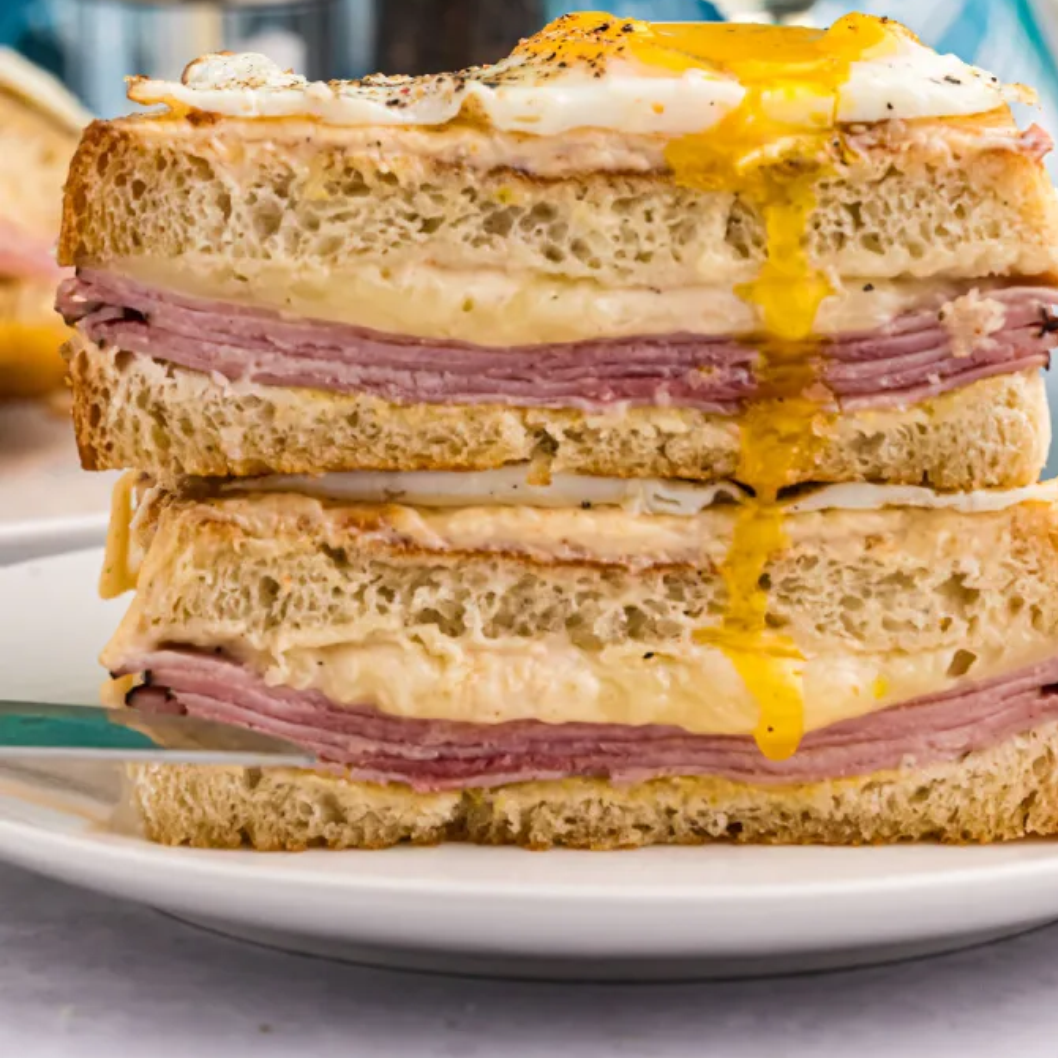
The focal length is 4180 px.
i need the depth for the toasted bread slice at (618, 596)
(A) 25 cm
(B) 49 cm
B
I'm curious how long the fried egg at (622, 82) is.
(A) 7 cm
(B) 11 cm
B
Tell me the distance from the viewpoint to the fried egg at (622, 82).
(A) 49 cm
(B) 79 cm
A
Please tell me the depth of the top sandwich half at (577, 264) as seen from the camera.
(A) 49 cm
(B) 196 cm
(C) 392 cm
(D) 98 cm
A
